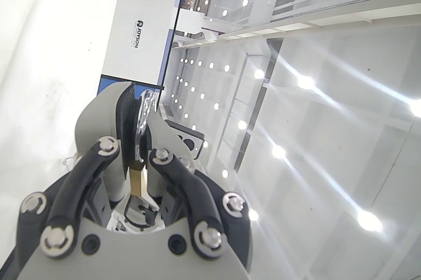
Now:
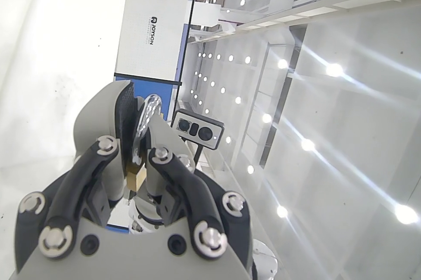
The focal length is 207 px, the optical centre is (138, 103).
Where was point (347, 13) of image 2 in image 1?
[320, 30]
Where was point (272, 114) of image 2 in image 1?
[247, 121]
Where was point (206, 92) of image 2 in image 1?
[186, 97]
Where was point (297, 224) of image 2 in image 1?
[267, 227]
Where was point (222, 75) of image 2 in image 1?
[202, 81]
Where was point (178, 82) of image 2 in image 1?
[160, 86]
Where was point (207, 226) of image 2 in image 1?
on the gripper
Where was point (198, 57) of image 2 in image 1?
[180, 63]
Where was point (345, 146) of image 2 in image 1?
[313, 154]
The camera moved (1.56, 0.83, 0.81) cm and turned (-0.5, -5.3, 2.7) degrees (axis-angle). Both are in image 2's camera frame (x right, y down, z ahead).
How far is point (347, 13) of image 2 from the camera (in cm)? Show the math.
In image 1: (320, 30)
Lens distortion: too large to triangulate
Estimated depth ≈ 326.7 cm
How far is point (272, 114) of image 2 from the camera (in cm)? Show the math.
In image 1: (247, 121)
Lens distortion: small
Without the rotation = (247, 121) rotated by (0.5, 5.3, -2.7) degrees = (273, 114)
Shift in x = 273 - 272 = 1 px, too small to triangulate
Estimated depth ≈ 474.5 cm
